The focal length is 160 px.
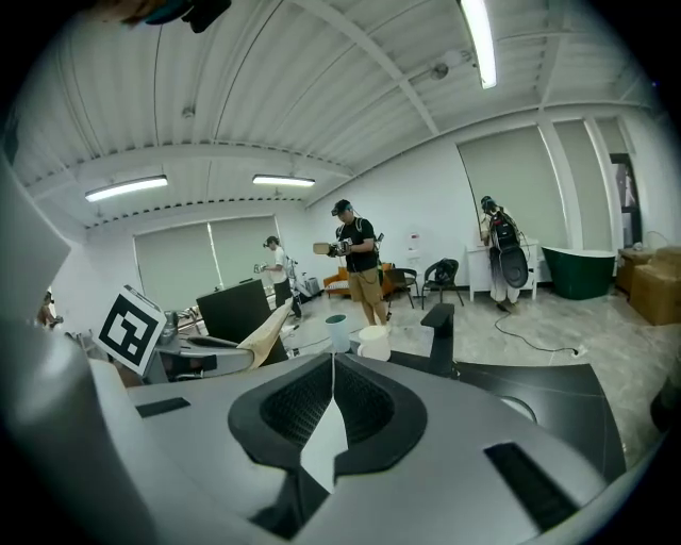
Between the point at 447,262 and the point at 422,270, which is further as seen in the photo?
the point at 422,270

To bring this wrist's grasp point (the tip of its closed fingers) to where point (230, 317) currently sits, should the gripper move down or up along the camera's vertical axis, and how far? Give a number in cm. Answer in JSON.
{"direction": "down", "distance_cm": 17.3}

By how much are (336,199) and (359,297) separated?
271.6 cm

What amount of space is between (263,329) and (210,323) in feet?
2.117

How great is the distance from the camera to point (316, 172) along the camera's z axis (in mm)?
2943

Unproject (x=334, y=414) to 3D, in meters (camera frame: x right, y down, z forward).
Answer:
(-0.011, 0.331, 0.299)

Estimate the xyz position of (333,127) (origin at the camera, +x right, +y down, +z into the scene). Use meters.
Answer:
(-0.080, -1.986, 1.761)

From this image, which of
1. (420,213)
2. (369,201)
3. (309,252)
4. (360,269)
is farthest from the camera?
(309,252)

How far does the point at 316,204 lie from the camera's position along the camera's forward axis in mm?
4113

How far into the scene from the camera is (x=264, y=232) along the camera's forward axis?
3700 millimetres

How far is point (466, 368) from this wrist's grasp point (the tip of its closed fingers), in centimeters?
41.5

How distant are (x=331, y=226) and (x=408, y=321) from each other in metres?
2.887

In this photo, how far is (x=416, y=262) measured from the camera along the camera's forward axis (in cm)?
252.9

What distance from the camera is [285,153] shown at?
6.678 feet

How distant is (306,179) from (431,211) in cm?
220.3

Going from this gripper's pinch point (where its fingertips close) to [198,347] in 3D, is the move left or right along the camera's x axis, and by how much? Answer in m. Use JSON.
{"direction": "left", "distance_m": 0.183}

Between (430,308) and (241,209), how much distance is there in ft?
13.799

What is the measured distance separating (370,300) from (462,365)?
4.860 feet

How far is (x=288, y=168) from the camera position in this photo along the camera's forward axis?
8.360ft

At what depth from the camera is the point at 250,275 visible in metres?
3.478

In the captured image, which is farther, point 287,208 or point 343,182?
point 287,208

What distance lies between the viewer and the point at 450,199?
218.0 centimetres

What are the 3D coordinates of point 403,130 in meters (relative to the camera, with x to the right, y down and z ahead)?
(1.035, -2.275, 1.980)

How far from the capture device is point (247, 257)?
11.296 ft

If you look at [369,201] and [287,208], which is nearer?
[369,201]

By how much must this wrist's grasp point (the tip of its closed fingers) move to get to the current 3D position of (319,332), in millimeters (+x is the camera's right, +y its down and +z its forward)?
(-287, 858, 2196)

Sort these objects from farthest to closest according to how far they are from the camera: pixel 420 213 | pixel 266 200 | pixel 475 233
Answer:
pixel 266 200 > pixel 420 213 > pixel 475 233
